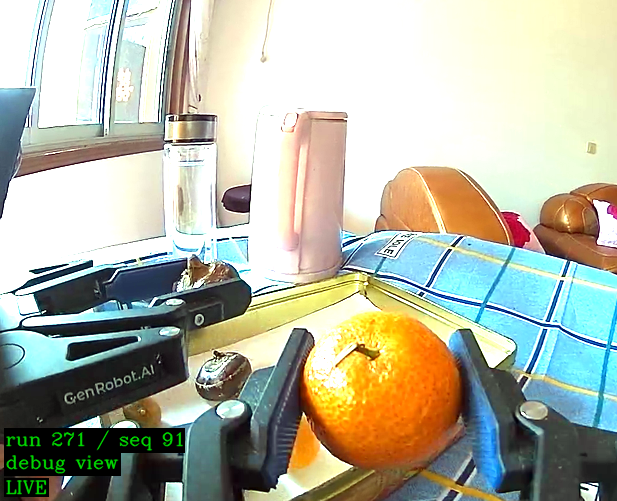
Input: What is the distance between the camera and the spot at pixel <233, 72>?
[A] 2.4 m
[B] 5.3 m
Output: [A]
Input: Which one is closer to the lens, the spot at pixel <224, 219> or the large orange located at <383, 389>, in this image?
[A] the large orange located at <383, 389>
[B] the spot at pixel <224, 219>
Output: [A]
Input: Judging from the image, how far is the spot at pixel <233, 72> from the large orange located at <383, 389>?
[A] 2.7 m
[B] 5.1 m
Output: [A]
